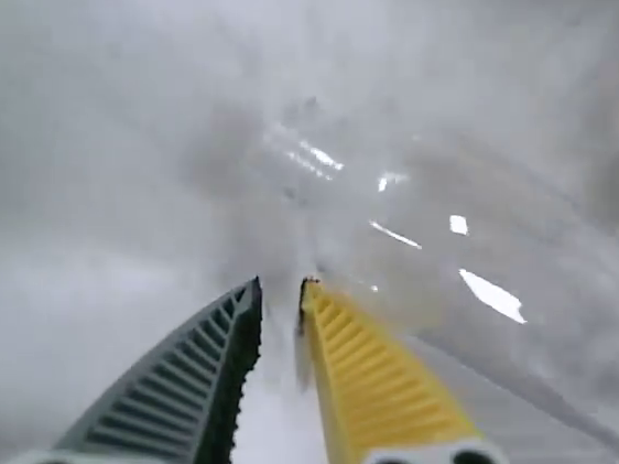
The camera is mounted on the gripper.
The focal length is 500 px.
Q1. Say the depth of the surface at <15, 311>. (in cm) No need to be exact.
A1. 14

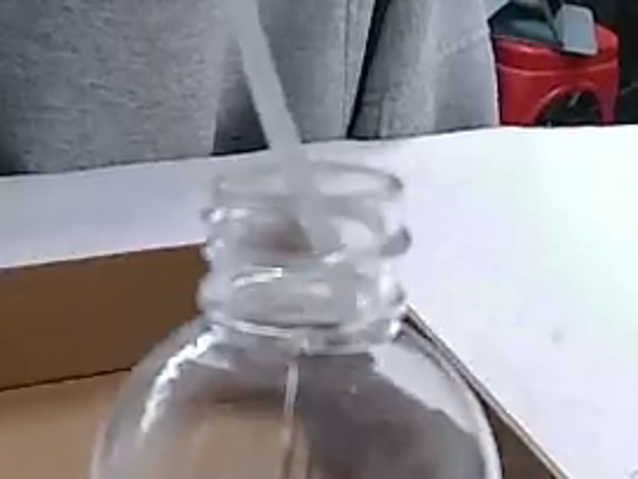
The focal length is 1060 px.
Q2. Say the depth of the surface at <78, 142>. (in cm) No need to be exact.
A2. 55

